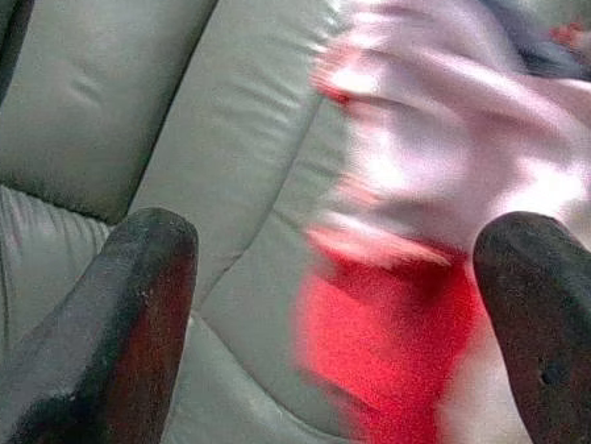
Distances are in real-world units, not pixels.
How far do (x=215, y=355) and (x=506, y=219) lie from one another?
0.563m

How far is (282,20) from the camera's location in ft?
2.252

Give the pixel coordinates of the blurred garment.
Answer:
(441, 161)

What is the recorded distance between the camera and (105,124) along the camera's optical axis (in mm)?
816

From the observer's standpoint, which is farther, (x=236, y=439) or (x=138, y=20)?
(x=138, y=20)

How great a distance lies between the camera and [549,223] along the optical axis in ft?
0.309

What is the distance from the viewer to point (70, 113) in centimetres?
80.8

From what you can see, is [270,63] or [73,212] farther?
[73,212]

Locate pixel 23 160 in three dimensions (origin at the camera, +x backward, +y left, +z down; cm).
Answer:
(-83.1, 42.3, -9.6)

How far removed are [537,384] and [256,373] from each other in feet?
1.712

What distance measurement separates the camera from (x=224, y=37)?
77.1 centimetres

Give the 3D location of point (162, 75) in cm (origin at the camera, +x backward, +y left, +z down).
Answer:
(-81.4, 20.3, -22.3)

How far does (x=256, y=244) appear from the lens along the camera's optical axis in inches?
24.66

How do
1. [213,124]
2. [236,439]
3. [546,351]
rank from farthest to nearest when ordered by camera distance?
[213,124]
[236,439]
[546,351]

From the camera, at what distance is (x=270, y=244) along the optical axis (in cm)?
60.8

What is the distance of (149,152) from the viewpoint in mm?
851

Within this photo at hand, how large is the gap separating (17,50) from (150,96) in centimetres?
20.5

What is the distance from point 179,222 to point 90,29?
792 mm
